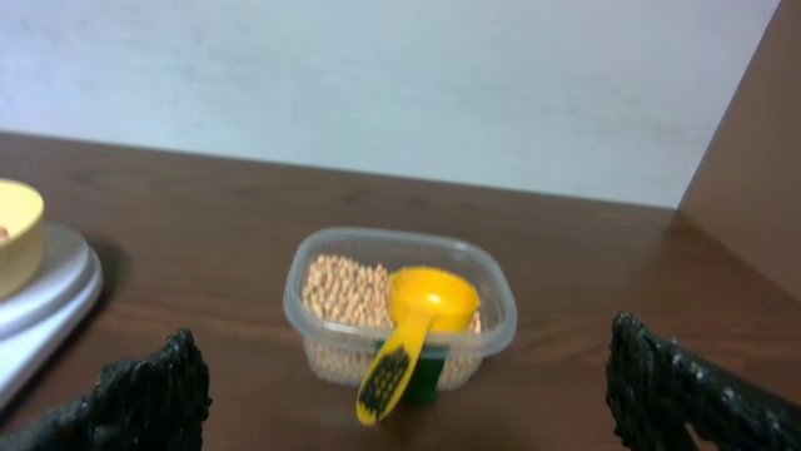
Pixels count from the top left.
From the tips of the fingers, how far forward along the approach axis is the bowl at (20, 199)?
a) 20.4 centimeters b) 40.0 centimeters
a
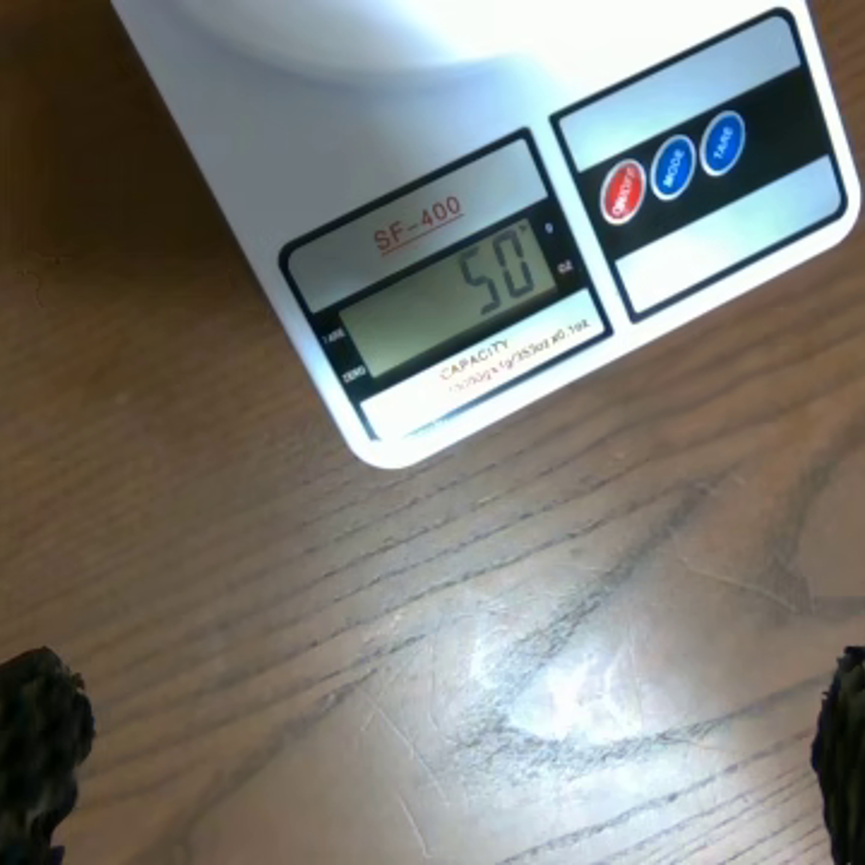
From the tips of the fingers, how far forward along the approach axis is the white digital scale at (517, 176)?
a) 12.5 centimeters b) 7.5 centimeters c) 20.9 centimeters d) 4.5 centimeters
a
